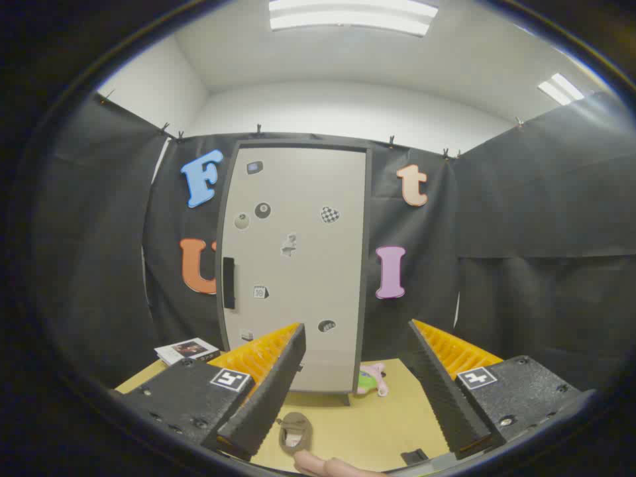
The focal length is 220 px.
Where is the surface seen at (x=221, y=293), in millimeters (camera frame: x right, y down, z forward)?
(-245, 151, 490)

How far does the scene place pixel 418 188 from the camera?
3.678 ft

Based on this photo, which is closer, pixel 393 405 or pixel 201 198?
pixel 393 405

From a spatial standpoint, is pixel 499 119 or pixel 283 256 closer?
pixel 283 256

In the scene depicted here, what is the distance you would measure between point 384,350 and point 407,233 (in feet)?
2.572

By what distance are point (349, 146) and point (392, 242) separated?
2.370 feet

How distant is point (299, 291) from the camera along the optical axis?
19.41 inches

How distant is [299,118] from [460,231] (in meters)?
1.317

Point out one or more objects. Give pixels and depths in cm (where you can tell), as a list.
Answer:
- black handle (228, 283): 49.0 cm
- tall grey shoe cabinet (304, 265): 49.8 cm
- booklet (187, 350)
- small brown shoe (295, 431)

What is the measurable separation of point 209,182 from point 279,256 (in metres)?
0.873

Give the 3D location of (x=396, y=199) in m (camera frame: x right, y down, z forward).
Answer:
(0.424, -0.249, 1.119)

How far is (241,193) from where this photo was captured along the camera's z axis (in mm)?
516

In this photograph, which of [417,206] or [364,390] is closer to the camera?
[364,390]

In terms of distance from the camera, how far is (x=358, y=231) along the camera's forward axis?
500mm

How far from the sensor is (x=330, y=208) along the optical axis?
0.507 metres

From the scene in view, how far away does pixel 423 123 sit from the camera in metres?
1.278

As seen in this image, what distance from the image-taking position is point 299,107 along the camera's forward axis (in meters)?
1.289

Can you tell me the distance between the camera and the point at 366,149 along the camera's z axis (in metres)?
0.519
